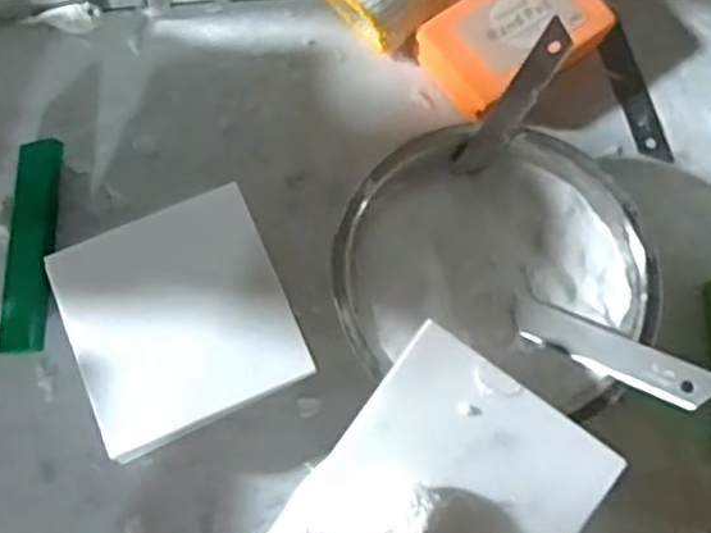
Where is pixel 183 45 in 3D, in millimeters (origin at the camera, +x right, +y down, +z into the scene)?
(-100, -129, 441)

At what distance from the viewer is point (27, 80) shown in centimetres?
43.4

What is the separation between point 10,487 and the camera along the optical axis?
0.382 meters

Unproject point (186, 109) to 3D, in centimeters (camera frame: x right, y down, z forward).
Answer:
(-9.6, -8.9, 43.1)

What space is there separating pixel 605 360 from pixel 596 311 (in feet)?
0.082

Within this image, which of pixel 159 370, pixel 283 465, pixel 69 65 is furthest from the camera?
pixel 69 65

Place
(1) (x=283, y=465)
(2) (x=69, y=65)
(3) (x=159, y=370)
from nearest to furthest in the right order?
(3) (x=159, y=370) → (1) (x=283, y=465) → (2) (x=69, y=65)

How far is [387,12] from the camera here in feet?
1.394

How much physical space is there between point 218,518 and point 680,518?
223 mm

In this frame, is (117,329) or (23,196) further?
(23,196)

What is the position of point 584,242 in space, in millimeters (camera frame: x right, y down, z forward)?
(113, -13, 407)

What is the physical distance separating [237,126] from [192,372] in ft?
0.475

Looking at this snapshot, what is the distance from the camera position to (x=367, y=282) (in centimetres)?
38.4

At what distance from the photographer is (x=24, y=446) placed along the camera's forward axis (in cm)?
38.7

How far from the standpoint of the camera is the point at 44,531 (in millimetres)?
382

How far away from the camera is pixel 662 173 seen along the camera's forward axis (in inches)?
17.44

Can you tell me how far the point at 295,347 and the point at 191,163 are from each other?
4.92 inches

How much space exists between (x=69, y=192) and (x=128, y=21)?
111 millimetres

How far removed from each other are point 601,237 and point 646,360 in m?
0.065

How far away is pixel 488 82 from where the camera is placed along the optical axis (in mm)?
417

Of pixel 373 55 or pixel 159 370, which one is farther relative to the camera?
pixel 373 55

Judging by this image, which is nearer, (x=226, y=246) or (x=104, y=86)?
(x=226, y=246)

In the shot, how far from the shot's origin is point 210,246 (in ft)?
1.235
